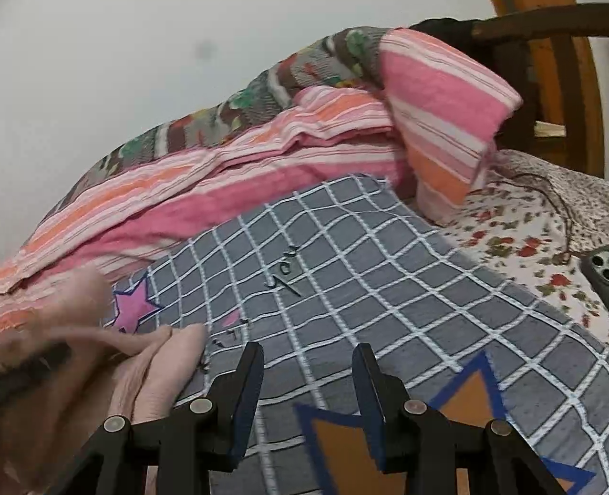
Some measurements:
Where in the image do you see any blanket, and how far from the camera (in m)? (350, 285), 0.295 m
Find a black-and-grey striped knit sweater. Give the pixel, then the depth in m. no black-and-grey striped knit sweater visible
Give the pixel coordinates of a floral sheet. (531, 218)
